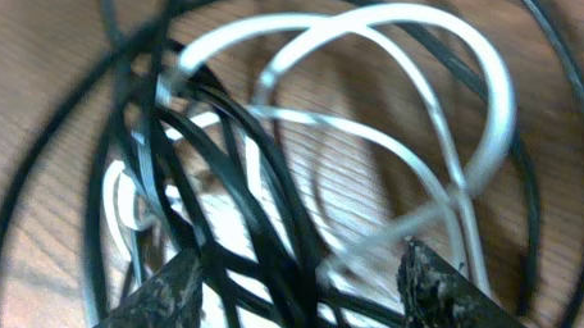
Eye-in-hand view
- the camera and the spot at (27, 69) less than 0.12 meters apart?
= No
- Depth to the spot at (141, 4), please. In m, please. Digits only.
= 0.201
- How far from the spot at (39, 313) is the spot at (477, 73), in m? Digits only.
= 0.239
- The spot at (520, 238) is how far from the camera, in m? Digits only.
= 0.149
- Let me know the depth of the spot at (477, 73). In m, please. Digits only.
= 0.153
